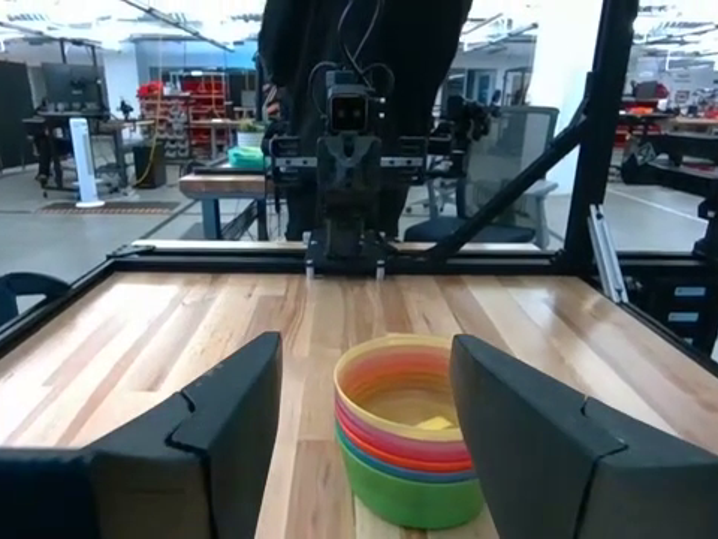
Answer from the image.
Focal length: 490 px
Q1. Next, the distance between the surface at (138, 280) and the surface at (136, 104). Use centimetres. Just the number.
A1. 525.3

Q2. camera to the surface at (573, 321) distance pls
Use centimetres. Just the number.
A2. 63.2

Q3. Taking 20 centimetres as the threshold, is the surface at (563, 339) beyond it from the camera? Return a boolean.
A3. true

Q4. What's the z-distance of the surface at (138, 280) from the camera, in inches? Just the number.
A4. 28.7

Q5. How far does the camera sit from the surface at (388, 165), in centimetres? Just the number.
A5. 59.5

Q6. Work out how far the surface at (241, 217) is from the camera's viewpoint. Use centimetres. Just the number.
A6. 216.9

